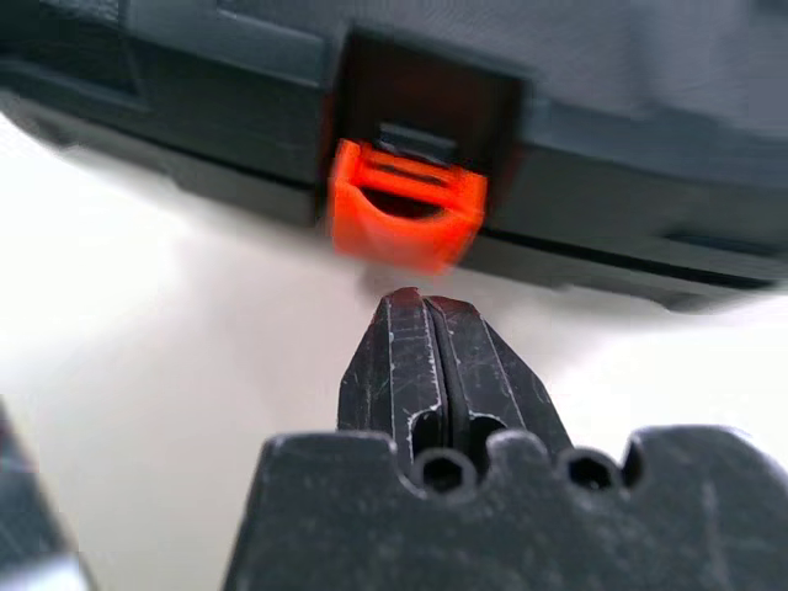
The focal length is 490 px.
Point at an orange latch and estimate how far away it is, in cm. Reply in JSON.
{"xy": [406, 219], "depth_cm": 9.4}
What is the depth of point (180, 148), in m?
0.110
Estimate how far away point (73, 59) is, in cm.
9.4
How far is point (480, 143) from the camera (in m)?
0.097
